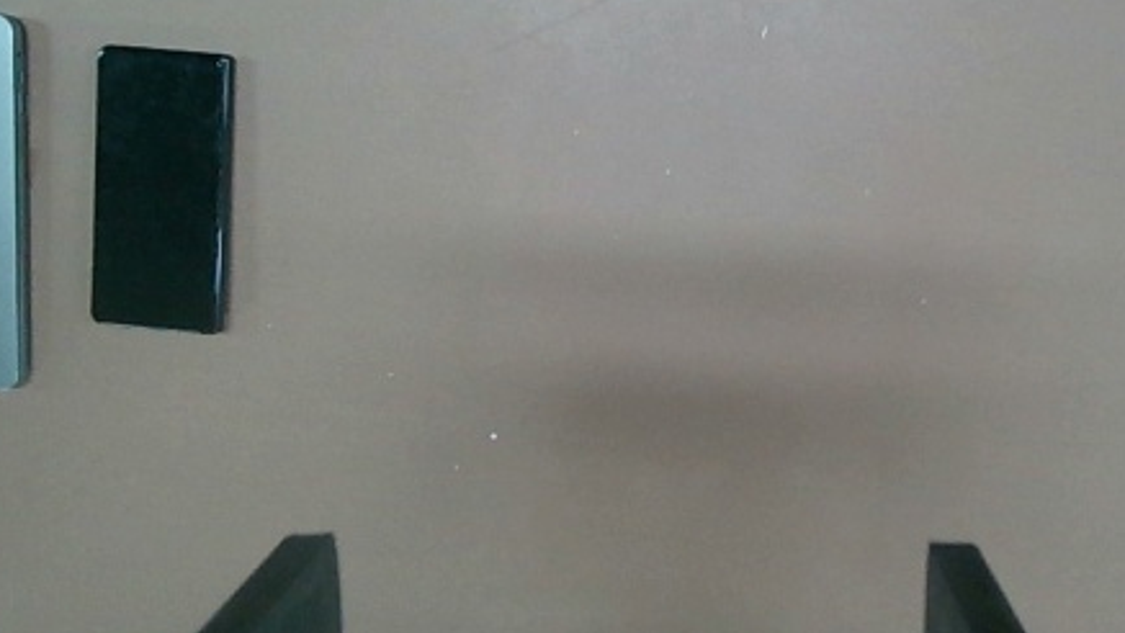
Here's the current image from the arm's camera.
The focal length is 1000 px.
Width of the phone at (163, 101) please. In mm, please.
It measures about 75 millimeters.
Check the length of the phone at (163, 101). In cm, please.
It measures roughly 15.6 centimeters.
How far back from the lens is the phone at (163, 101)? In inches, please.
It's roughly 21.4 inches from the lens.
